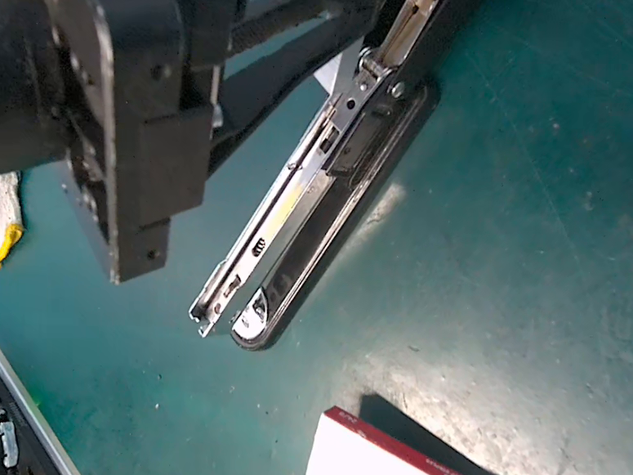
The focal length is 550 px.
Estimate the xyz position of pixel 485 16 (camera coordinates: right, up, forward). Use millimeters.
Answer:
(63, 77, 206)

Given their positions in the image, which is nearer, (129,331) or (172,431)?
(172,431)

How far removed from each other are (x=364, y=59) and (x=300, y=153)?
1.70 inches

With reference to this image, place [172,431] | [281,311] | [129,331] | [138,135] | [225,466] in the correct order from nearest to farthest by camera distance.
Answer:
[138,135] → [281,311] → [225,466] → [172,431] → [129,331]

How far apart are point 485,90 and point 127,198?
0.146 m

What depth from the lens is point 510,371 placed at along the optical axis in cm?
19.6

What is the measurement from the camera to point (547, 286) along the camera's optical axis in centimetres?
18.8

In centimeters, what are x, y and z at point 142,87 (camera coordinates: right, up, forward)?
(-2.9, 2.3, 9.1)

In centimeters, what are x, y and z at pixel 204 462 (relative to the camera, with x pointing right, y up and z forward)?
(-6.3, -11.8, 30.8)

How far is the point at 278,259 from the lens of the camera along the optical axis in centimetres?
24.3

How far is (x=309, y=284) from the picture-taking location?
256 mm

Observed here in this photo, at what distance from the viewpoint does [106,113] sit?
0.310ft

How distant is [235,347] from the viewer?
0.293m

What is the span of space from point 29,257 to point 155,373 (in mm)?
209

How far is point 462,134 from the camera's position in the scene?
210 millimetres

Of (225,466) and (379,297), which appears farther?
(225,466)

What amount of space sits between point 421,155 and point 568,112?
0.186 ft

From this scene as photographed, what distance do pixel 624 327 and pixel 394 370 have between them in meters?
0.088

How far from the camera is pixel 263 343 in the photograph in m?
0.269

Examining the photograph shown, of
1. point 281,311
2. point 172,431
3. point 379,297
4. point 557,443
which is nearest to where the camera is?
point 557,443

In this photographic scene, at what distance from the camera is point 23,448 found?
448mm

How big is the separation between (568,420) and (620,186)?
0.073 m

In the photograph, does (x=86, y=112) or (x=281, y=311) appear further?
(x=281, y=311)
